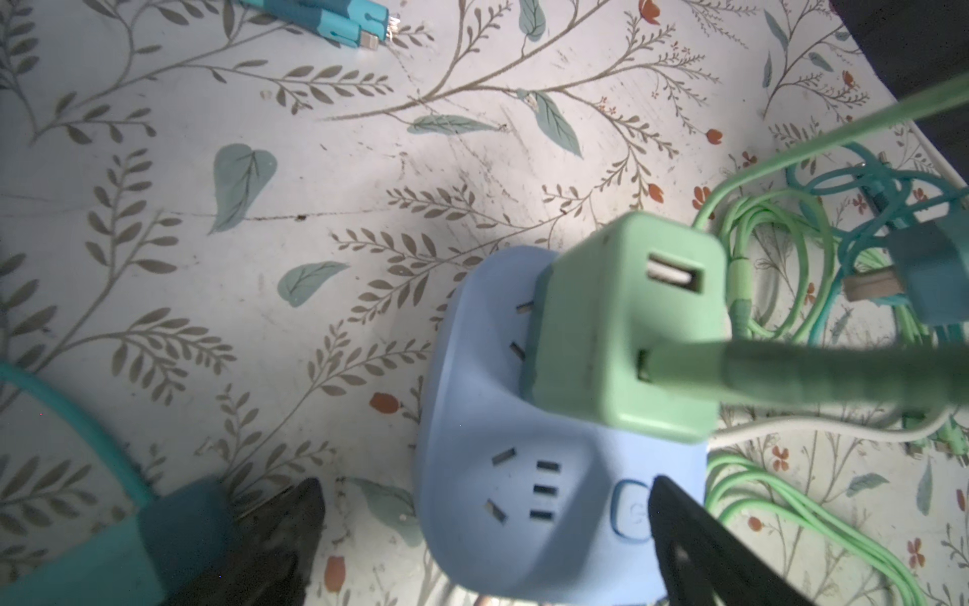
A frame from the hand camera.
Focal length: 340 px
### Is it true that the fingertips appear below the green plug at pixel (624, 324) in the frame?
yep

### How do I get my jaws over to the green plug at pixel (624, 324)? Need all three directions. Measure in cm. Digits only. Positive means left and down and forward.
-2.6, -5.6, -0.7

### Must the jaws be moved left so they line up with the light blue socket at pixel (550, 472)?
nope

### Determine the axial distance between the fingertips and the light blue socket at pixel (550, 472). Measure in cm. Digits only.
0.8

